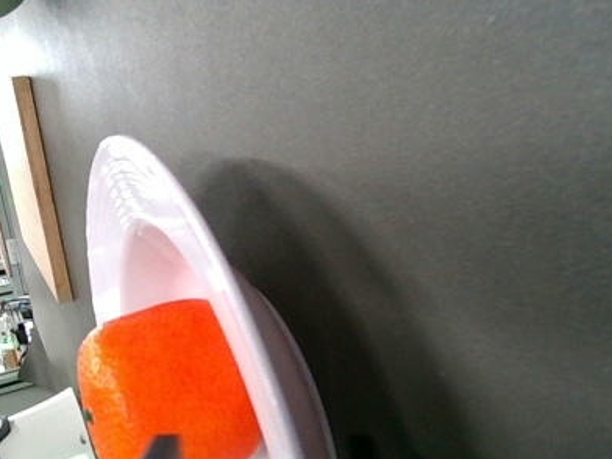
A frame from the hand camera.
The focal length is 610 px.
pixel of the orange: (166, 389)
